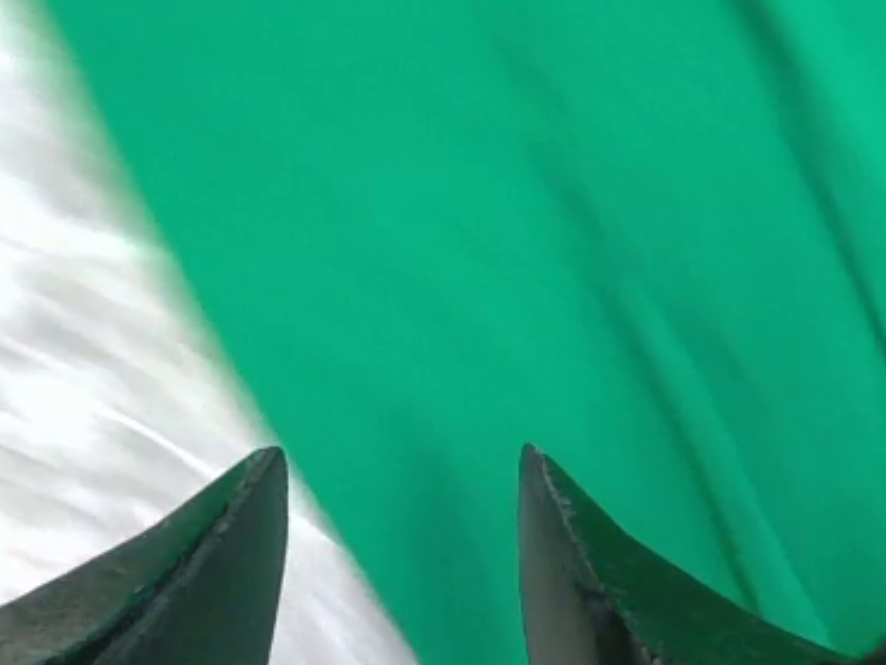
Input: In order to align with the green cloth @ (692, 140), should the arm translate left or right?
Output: Right
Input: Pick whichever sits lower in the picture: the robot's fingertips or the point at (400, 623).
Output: The point at (400, 623)
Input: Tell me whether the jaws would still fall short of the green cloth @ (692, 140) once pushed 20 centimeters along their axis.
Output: Nope
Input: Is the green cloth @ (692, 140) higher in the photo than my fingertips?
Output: Yep
